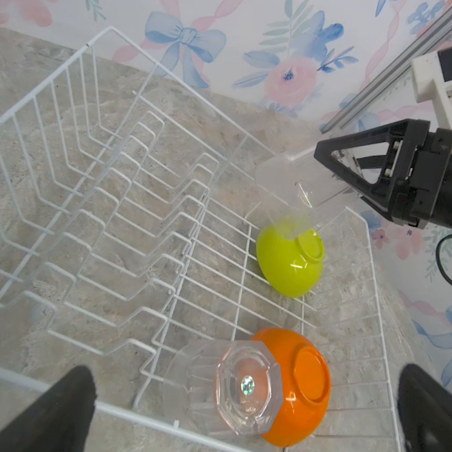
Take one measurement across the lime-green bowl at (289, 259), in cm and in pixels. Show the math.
True span: about 9.3 cm
Edge pixels: (257, 258), (322, 265)
Apparent span = sqrt((322 - 257)^2 + (265 - 258)^2) = 65 px
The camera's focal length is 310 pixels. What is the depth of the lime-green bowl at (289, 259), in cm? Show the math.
Depth = focal length * true span / apparent span = 310 * 9.3 / 65 = 44.4 cm
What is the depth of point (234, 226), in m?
0.493
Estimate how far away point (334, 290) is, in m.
0.566
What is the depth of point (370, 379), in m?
0.510
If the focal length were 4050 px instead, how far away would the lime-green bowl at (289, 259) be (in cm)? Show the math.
Depth = focal length * true span / apparent span = 4050 * 9.3 / 65 = 579.5 cm
